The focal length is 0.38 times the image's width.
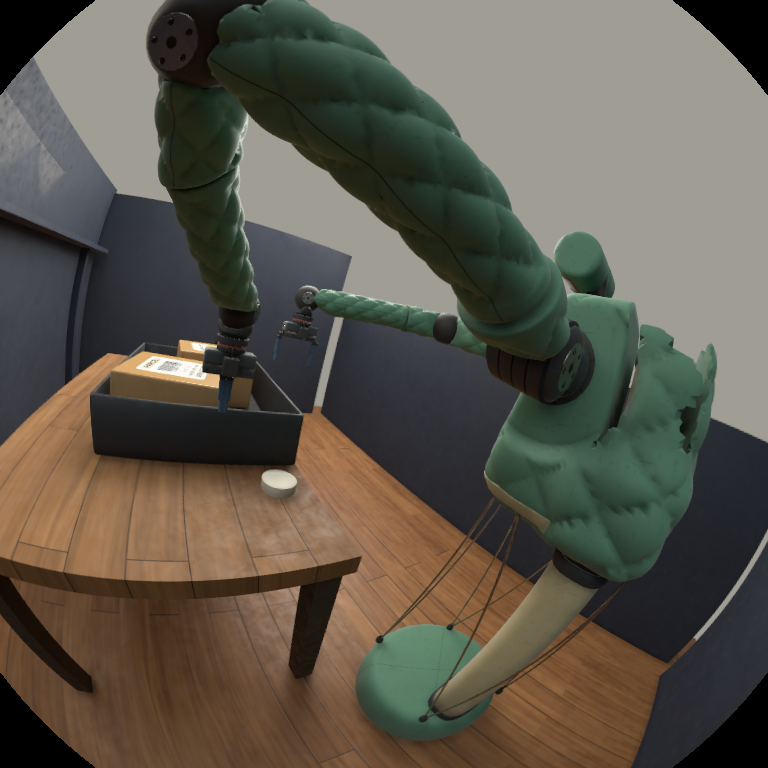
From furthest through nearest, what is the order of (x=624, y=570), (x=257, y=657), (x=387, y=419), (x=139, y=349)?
(x=387, y=419) → (x=139, y=349) → (x=257, y=657) → (x=624, y=570)

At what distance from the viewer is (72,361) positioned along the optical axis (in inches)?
64.00

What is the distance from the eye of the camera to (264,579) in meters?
0.435

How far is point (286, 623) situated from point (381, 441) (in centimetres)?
207.6

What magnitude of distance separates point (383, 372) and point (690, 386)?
278.3cm

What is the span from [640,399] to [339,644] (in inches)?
53.48

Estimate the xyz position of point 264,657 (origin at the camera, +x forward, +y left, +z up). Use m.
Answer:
(0.700, 0.468, -1.071)

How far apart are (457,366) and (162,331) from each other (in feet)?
10.001

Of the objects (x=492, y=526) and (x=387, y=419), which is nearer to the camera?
(x=492, y=526)

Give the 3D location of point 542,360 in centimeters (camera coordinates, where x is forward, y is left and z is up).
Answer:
(33.1, -20.3, 3.0)

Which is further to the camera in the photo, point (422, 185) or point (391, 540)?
point (391, 540)

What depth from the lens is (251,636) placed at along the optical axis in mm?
777

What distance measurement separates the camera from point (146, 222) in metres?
1.995

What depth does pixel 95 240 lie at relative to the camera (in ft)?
5.354

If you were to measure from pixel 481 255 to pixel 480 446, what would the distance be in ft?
6.443

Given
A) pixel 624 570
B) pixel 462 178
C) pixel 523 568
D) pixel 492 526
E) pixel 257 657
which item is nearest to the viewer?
pixel 462 178

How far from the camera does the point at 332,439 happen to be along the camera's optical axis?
10.549 feet

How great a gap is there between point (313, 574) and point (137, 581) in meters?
0.358

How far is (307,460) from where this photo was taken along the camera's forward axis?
2.547 metres

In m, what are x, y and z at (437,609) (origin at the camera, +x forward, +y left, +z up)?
(1.191, -0.284, -1.195)

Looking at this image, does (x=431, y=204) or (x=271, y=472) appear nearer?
(x=431, y=204)

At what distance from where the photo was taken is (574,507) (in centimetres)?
35.7

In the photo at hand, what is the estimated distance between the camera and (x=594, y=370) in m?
0.404
